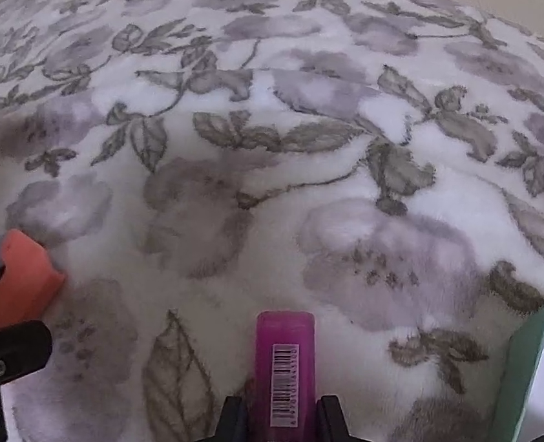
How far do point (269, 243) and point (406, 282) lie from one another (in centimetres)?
5.5

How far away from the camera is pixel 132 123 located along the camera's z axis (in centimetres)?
20.6

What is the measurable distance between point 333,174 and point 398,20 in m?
0.180

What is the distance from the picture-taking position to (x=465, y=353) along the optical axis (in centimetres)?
12.4

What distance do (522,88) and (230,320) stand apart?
23.5 cm

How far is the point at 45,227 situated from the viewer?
17.1 centimetres

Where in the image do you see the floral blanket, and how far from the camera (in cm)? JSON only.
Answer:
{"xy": [269, 171], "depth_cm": 17.7}

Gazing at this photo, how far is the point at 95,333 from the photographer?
5.43 inches

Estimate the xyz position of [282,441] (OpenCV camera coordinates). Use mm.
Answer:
(3, 63, 102)

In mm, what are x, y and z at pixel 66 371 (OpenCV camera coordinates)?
(-79, 54, 129)

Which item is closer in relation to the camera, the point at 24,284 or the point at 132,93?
the point at 24,284

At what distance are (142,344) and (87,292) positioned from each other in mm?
36

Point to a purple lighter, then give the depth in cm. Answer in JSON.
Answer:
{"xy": [283, 430], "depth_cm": 10.3}

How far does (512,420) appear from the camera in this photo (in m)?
0.087

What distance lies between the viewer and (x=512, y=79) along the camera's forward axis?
223 millimetres

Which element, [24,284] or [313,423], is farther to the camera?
[24,284]

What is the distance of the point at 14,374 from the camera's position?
0.108 m

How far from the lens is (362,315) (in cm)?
13.6

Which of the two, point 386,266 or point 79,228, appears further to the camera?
point 79,228
